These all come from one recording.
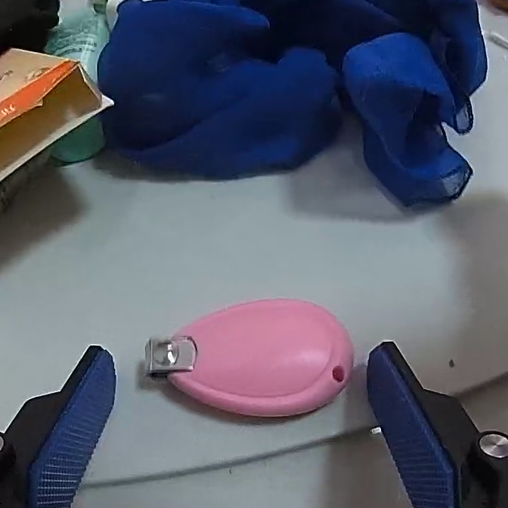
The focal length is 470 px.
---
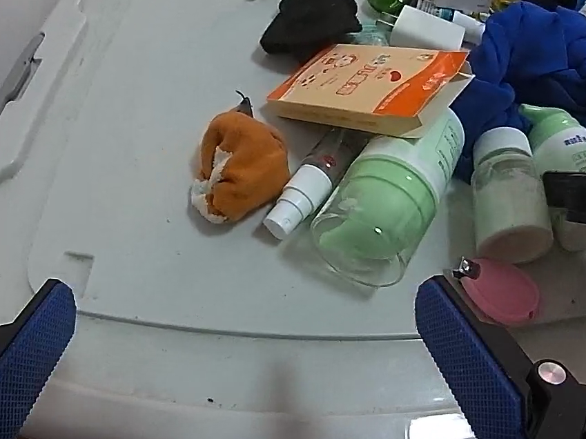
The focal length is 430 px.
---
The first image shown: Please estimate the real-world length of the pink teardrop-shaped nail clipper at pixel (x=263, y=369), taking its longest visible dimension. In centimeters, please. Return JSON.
{"answer_cm": 5.4}
